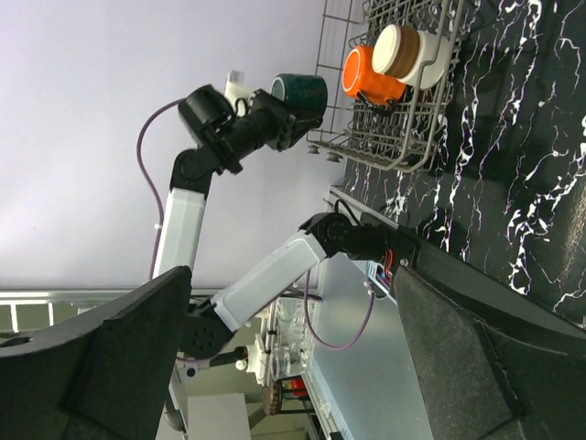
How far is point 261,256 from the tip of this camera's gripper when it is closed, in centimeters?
80.3

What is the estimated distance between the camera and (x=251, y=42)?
0.768 metres

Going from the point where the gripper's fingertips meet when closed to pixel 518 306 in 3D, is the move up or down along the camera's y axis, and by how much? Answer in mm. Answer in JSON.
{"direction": "down", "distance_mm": 70}

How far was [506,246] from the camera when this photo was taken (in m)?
0.406

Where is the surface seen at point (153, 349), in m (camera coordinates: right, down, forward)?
(-0.043, 0.038, 0.108)

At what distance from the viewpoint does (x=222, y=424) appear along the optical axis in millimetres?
2596

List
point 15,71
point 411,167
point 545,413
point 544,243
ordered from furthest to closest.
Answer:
point 15,71, point 411,167, point 544,243, point 545,413

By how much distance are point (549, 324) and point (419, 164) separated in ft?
0.760

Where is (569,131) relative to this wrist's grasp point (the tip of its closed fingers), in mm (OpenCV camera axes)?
(265, -108, 192)

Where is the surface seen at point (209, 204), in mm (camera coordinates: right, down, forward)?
(-212, -46, 870)

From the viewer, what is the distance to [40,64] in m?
0.693

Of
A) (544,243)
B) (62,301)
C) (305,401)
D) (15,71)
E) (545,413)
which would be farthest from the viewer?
(305,401)

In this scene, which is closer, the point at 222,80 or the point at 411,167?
the point at 411,167

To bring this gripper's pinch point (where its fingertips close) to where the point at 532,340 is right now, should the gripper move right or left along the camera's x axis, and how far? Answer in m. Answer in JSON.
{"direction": "right", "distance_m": 0.048}

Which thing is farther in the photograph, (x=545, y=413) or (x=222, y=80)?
(x=222, y=80)

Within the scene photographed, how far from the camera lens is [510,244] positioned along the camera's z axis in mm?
400

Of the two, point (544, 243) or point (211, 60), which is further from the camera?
point (211, 60)

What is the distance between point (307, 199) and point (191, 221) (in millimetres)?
447

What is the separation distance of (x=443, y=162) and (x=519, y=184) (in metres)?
0.136

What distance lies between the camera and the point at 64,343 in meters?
0.069

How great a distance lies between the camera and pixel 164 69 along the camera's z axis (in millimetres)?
747

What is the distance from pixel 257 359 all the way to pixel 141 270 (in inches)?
31.92

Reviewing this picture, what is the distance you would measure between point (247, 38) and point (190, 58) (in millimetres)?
128

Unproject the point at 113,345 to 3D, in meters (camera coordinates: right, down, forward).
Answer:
(-0.044, 0.029, 0.085)

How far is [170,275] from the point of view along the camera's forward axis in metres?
0.126

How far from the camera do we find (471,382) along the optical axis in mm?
85

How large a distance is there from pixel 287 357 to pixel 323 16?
2.925 feet
